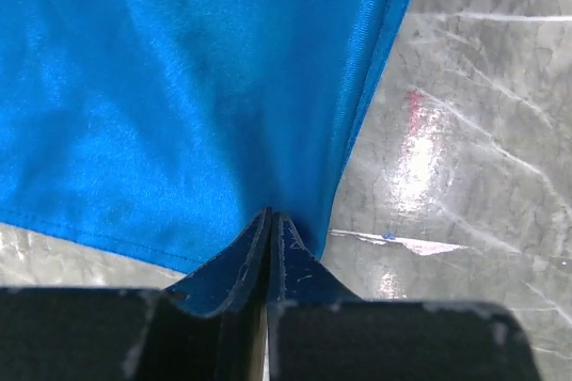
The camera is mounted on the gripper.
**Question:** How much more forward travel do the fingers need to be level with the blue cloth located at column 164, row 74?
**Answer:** 3.3 centimetres

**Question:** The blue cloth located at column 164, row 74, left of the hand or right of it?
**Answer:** Left

